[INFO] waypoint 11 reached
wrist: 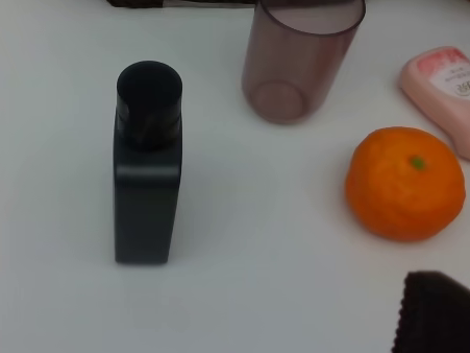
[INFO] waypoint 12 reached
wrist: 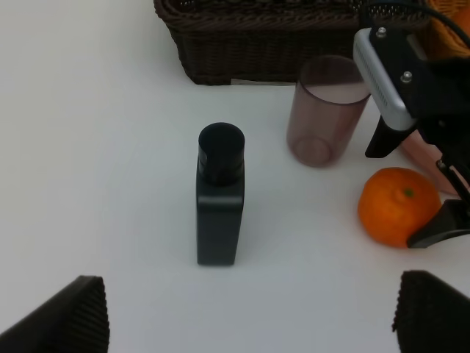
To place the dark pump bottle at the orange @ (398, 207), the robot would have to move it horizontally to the right in the image.
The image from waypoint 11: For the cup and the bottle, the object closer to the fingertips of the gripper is the bottle.
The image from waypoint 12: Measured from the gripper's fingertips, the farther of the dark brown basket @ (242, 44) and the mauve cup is the dark brown basket.
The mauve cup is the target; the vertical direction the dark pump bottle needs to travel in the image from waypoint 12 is up.
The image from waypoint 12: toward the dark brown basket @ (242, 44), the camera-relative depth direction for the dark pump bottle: farther
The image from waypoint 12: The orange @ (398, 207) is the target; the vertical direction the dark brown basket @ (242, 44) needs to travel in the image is down.
